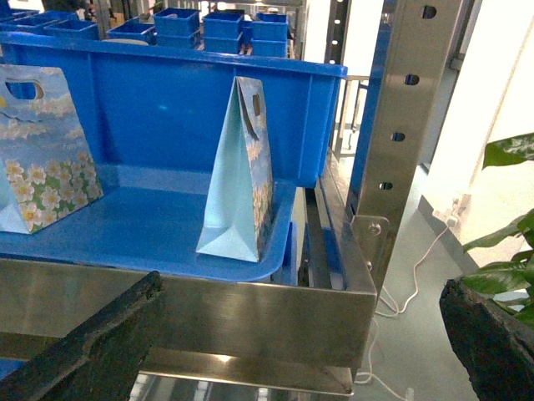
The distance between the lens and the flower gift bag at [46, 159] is 34.4 centimetres.
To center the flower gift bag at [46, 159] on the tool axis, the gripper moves 24.7 centimetres to the left and 6.1 centimetres down.
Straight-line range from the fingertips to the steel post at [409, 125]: 24.3 centimetres.
